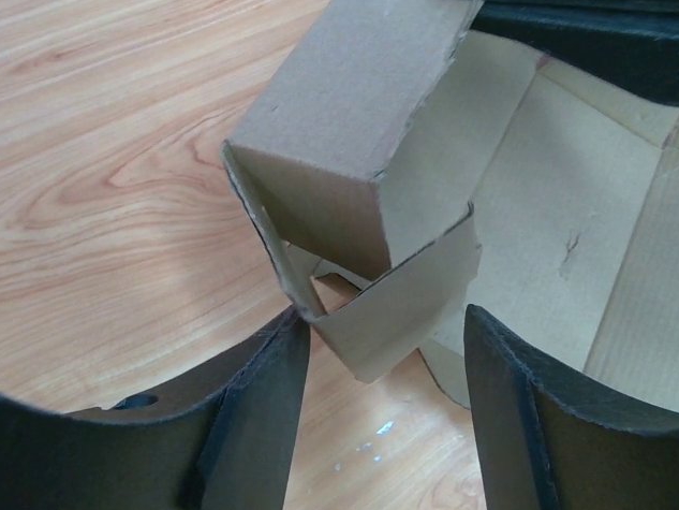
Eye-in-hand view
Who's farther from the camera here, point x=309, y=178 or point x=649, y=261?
Point x=649, y=261
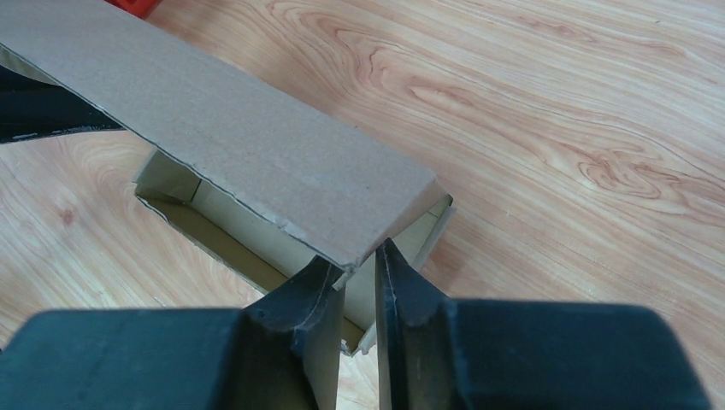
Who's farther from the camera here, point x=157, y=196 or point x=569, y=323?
Point x=157, y=196
